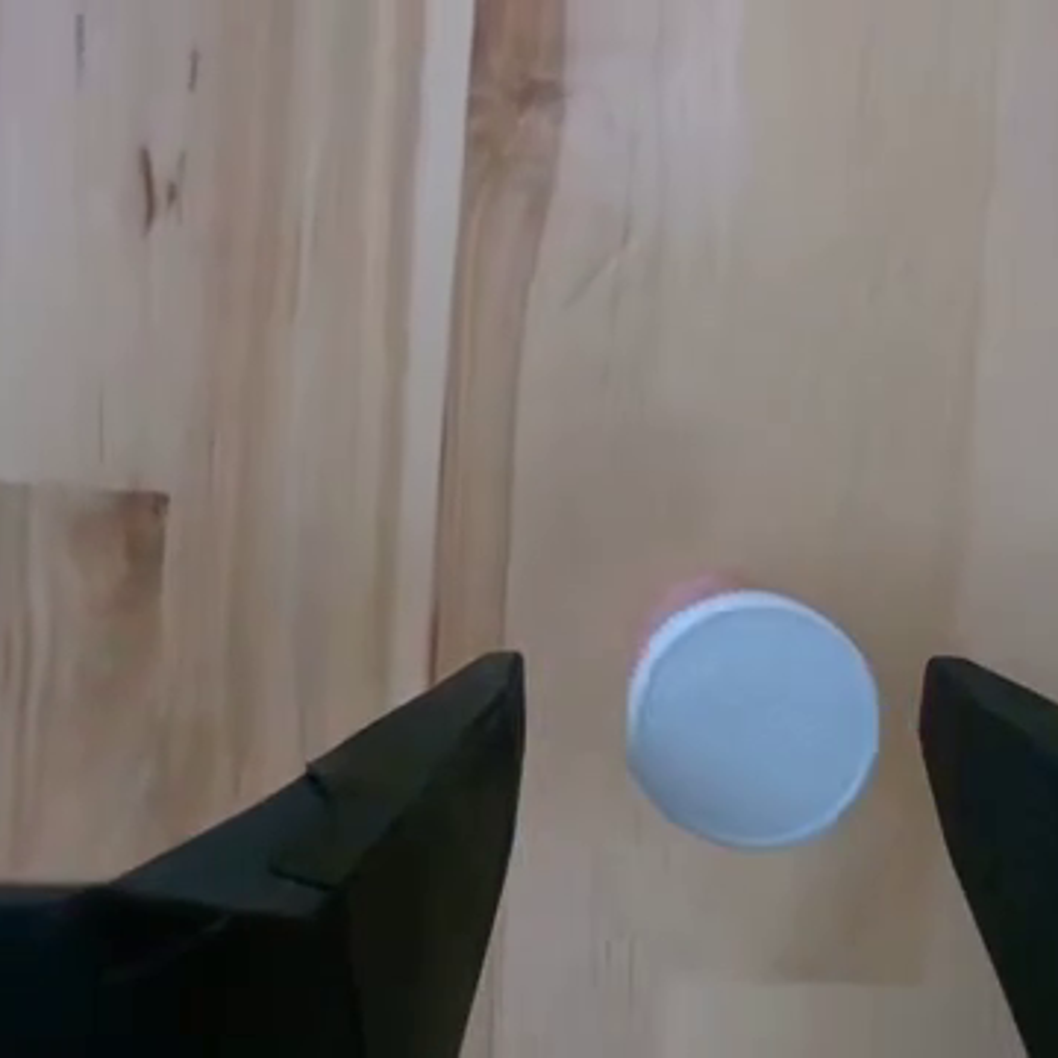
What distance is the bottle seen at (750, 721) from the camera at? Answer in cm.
Roughly 10 cm.

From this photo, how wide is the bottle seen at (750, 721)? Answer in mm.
26 mm

